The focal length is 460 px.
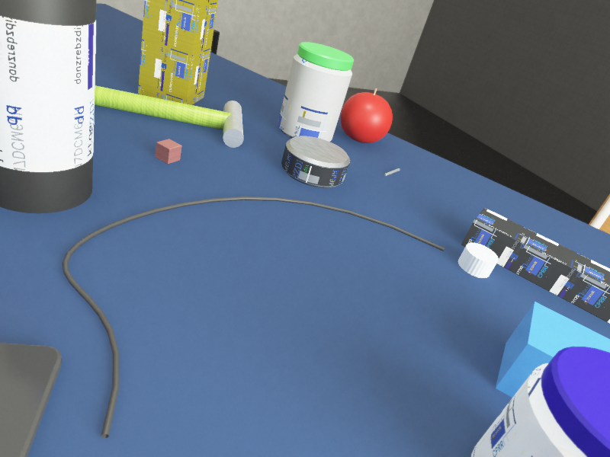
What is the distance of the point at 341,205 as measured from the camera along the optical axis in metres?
0.55

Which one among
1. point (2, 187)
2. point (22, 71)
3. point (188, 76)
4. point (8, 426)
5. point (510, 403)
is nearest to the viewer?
point (8, 426)

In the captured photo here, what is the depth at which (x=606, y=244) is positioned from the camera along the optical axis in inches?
26.04

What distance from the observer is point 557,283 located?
497 mm

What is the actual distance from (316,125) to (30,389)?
508 millimetres

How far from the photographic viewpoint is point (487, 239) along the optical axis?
0.52 metres

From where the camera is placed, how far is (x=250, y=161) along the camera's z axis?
0.59 metres

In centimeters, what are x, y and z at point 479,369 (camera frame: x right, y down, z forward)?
(14.1, 11.4, 37.1)

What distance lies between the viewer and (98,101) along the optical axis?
1.942ft

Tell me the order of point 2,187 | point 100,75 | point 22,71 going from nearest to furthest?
point 22,71 → point 2,187 → point 100,75

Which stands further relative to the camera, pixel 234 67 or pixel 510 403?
pixel 234 67

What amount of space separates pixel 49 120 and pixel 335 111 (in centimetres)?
40.9

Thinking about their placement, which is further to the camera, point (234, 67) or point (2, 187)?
point (234, 67)

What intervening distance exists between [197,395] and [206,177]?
0.29m

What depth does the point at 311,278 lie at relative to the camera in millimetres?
414

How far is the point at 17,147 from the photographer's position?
0.35 metres

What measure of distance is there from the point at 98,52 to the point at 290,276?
622mm

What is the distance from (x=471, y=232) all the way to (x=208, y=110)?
37.7cm

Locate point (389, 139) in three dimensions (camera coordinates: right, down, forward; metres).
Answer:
(0.148, -0.158, 0.809)

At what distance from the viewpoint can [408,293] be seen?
43.3 cm

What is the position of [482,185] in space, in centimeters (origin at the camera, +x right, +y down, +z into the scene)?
(28.3, -6.9, 73.4)

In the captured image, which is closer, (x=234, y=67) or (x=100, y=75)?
(x=100, y=75)

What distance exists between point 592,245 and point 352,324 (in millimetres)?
456
